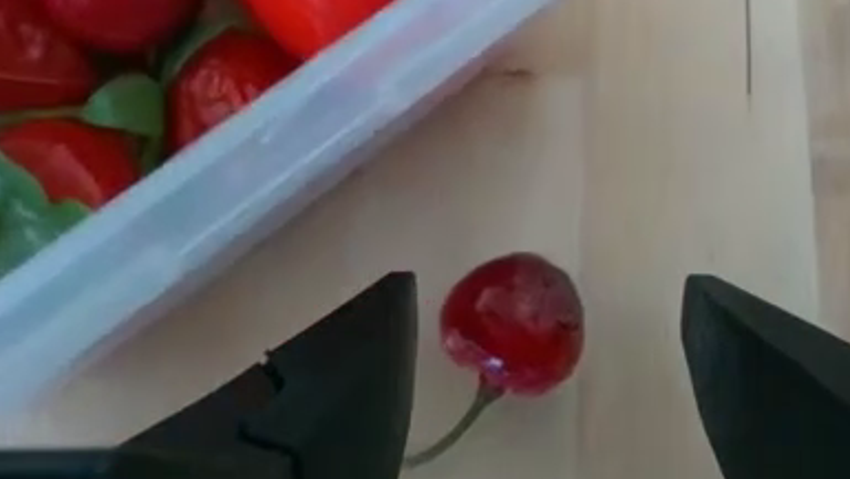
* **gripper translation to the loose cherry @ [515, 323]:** Left 0.006 m, down 0.005 m, forward 0.003 m
